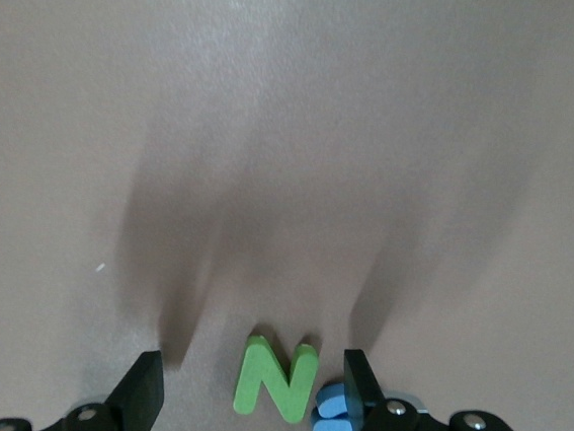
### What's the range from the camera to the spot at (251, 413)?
~16.5 cm

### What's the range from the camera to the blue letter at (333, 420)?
~15.9 cm

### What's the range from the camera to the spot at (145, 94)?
~14.1 cm

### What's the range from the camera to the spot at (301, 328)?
~15.9 cm

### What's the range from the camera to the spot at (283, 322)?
~15.9 cm

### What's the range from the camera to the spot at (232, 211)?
~15.0 cm

